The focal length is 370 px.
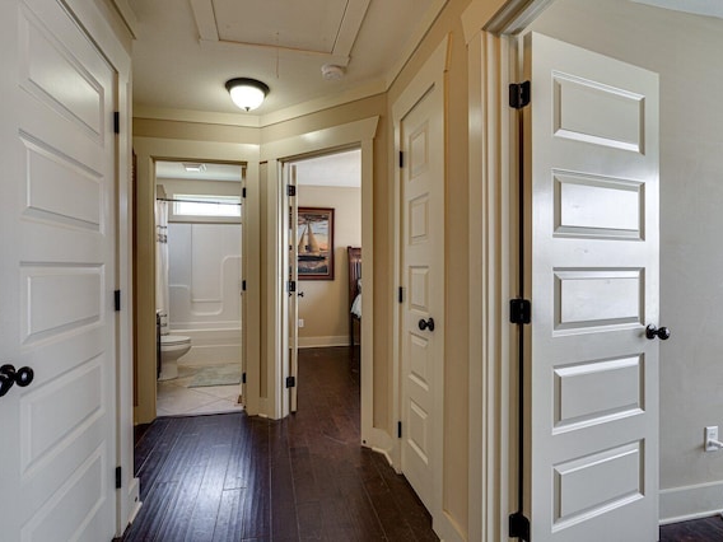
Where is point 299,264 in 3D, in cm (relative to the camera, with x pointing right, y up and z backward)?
(-92, 11, -557)

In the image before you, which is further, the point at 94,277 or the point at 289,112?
the point at 289,112

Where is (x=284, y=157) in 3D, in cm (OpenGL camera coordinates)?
(-60, 89, -292)

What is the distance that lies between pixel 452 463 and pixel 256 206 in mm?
2346

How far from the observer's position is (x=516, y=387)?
53.7 inches

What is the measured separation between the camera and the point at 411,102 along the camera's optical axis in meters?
2.01

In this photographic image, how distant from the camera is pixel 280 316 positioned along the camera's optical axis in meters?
2.98

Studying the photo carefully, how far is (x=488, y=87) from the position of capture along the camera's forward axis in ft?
4.44

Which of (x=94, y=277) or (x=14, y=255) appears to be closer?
(x=14, y=255)

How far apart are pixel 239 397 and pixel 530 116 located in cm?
321

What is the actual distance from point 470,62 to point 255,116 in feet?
7.02

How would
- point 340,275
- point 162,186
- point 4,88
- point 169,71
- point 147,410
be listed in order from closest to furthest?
point 4,88 → point 169,71 → point 147,410 → point 162,186 → point 340,275

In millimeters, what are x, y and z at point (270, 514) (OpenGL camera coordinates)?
(-442, -1183, -1810)

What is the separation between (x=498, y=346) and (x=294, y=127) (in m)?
2.30

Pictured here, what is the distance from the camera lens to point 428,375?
186 cm

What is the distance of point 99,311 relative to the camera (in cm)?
153

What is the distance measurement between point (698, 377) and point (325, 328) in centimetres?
440

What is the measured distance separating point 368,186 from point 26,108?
1737 millimetres

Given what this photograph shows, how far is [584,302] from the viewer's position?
1.44 metres

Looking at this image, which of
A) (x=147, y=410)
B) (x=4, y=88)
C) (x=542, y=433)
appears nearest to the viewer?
(x=4, y=88)

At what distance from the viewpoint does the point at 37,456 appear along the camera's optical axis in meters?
1.12

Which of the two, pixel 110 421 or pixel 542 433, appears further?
pixel 110 421

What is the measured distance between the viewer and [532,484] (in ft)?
4.33
